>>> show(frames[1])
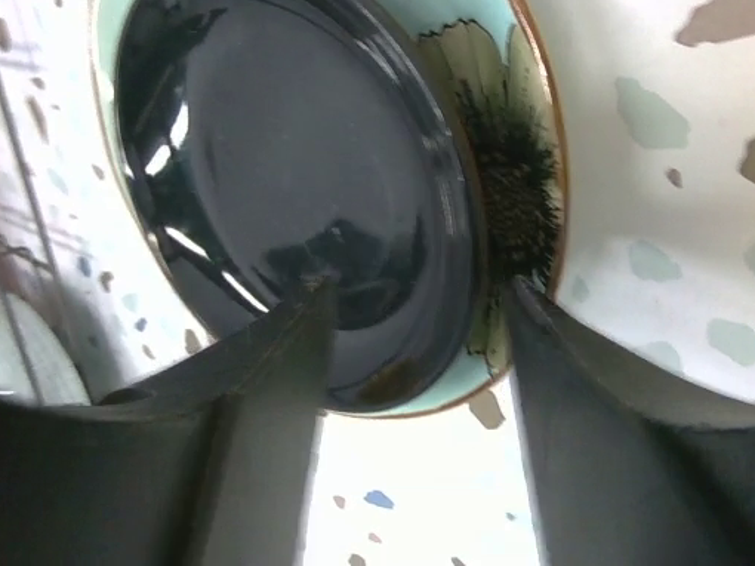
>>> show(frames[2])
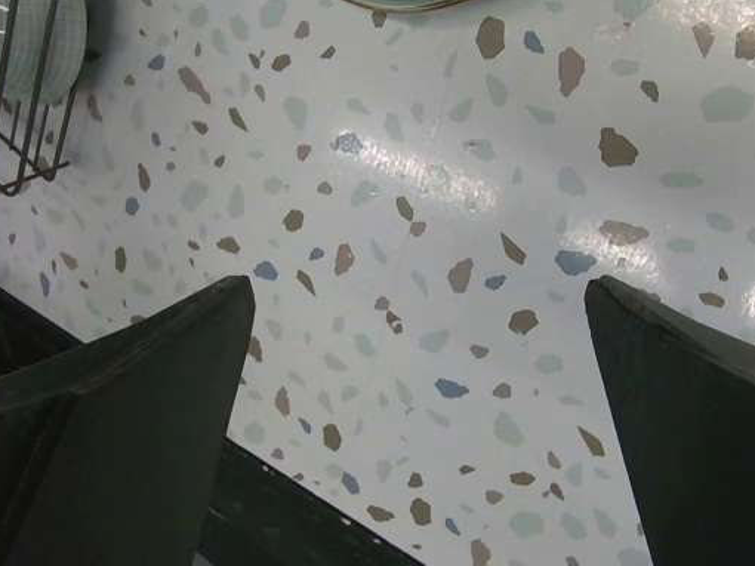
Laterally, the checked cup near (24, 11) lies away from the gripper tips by 8.8 in to the left.
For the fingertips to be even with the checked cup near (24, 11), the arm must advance 8.6 in.
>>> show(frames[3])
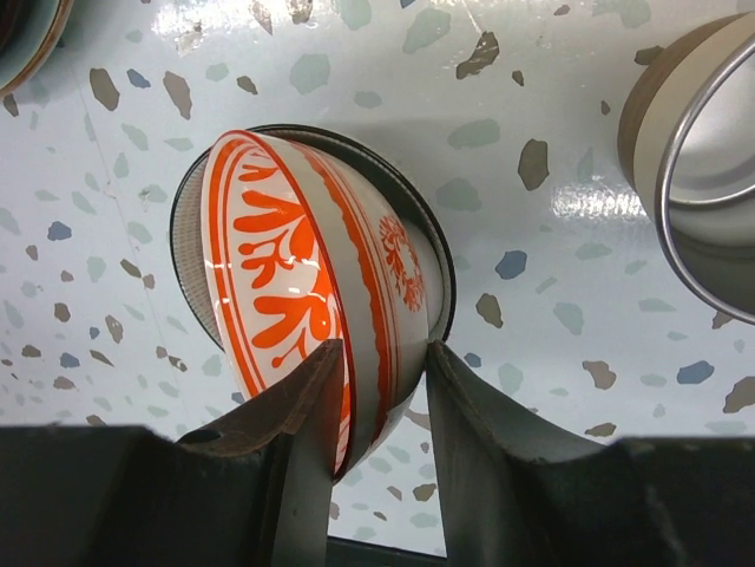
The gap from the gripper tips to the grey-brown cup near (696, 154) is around 5.5 in.
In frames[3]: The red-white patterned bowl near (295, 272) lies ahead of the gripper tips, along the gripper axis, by 1.8 in.
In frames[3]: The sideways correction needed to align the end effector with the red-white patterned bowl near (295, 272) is 1.4 in to the left.
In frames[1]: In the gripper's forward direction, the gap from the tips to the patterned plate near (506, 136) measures 1.3 in.
